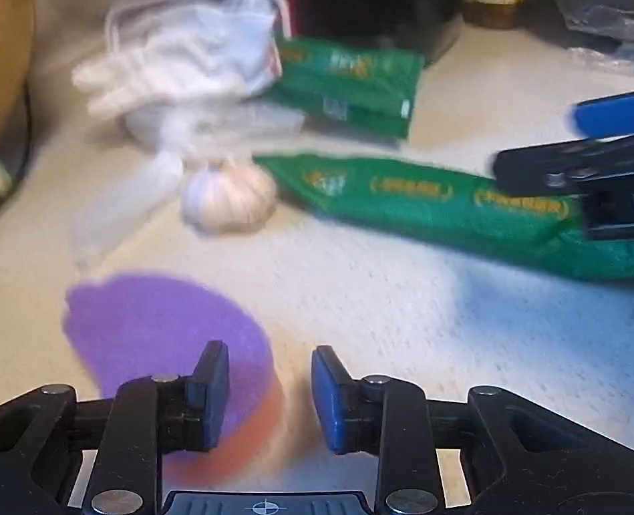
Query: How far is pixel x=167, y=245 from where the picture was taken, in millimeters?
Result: Somewhere near 277 mm.
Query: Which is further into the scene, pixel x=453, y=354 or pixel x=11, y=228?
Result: That's pixel x=11, y=228.
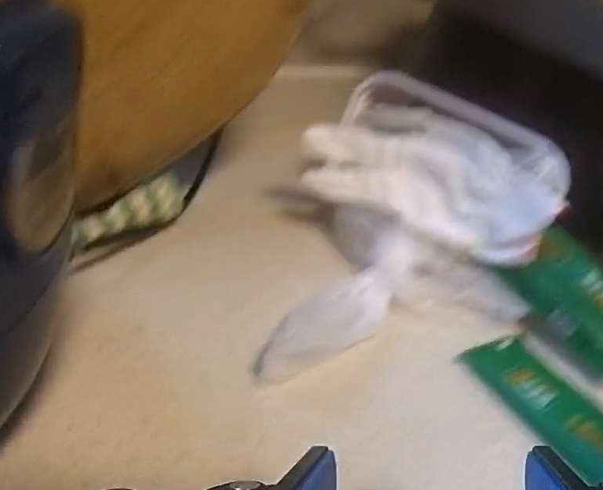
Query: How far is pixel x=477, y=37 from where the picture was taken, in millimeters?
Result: Somewhere near 451 mm.
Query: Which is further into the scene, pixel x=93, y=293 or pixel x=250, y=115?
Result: That's pixel x=250, y=115.
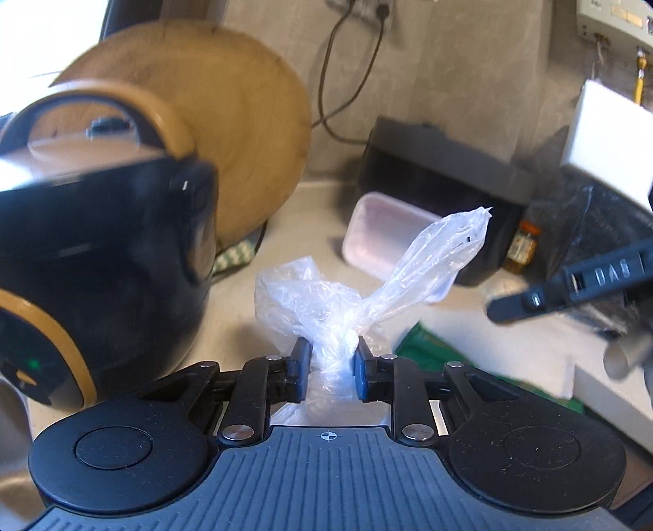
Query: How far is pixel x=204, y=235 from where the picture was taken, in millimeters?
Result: Somewhere near 194 mm.
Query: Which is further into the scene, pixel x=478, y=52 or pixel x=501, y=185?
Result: That's pixel x=478, y=52.
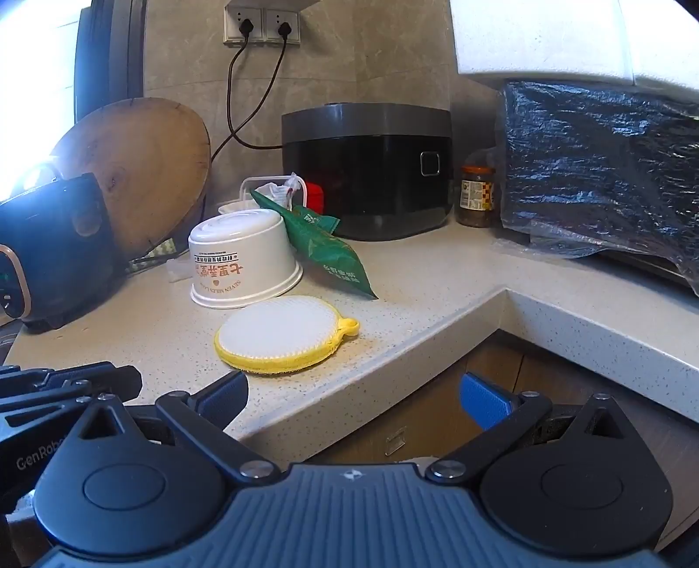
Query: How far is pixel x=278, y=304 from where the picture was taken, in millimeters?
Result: Somewhere near 296 mm.
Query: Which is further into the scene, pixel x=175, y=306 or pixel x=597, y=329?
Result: That's pixel x=175, y=306.
